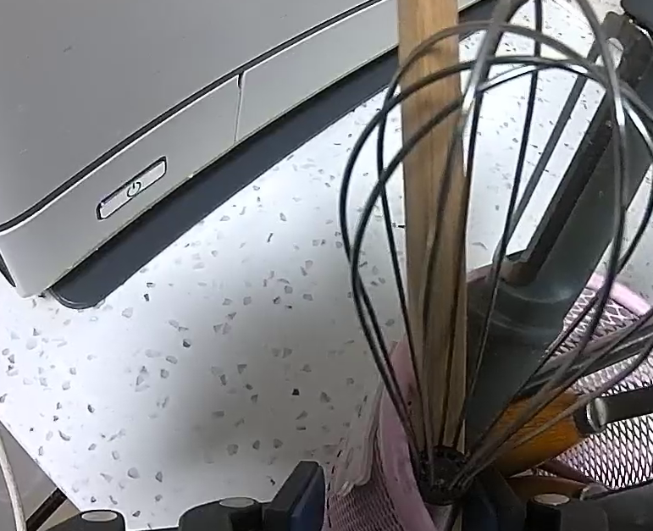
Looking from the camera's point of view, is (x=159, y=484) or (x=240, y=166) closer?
(x=159, y=484)

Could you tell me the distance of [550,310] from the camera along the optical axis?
0.385ft

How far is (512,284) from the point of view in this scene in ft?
0.396

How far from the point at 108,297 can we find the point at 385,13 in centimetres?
16.3

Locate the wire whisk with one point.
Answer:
(515,235)

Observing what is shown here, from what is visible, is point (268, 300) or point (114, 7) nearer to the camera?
point (114, 7)

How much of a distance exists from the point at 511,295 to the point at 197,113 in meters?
0.130

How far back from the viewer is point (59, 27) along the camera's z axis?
131 millimetres

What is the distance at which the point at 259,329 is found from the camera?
23.3 centimetres

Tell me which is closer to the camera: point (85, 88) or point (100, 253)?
point (85, 88)

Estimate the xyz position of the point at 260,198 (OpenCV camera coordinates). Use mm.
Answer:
(-28, -28, 262)

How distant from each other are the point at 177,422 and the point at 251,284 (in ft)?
0.198

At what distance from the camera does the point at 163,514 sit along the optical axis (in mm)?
192

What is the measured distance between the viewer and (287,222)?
0.849 feet

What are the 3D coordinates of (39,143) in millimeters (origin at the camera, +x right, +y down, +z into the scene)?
(-76, -33, 153)

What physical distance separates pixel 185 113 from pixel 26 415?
0.380 feet

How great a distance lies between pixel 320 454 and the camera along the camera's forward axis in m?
0.211

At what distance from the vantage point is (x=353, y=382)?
0.229 metres
